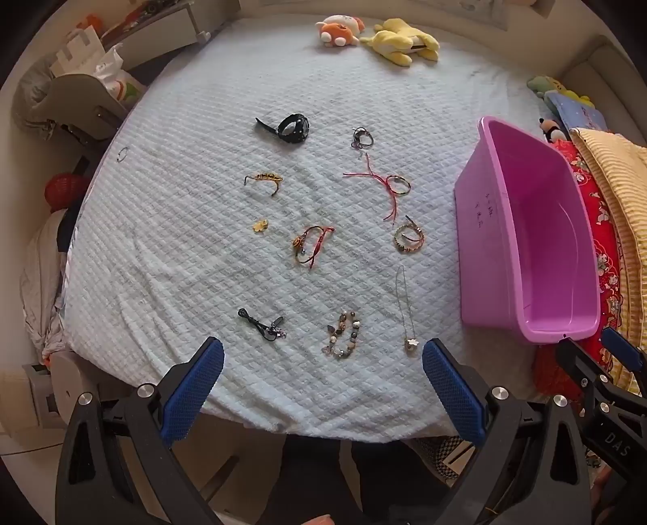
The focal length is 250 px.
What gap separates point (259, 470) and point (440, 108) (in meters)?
1.465

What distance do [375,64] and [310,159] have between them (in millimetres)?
445

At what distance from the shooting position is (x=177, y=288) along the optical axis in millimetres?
409

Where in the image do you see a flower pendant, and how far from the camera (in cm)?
[412, 344], 37.9 cm

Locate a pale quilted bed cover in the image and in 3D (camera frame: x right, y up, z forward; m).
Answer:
[181,250], at (-0.280, 0.038, 0.429)

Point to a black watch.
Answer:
(292, 127)

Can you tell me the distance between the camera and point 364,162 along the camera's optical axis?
1.517 ft

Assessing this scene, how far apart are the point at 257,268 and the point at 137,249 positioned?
297mm

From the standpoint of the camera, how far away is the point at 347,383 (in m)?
0.373

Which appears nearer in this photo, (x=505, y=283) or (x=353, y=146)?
(x=505, y=283)

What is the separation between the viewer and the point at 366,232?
1.396ft

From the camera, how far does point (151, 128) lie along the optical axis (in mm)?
507

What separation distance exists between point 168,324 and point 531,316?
73.1cm

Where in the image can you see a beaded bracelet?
[345,335]

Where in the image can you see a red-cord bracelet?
(388, 187)

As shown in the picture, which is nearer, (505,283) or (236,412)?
(505,283)

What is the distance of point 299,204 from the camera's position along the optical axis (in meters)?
0.441

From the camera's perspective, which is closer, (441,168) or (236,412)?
(236,412)

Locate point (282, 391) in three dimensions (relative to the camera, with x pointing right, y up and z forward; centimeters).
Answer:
(-6.8, -20.1, 37.2)

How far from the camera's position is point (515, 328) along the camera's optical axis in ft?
0.710

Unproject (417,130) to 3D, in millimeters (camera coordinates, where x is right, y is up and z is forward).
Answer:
(219, 328, 485)

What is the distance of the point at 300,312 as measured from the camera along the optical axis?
15.87 inches
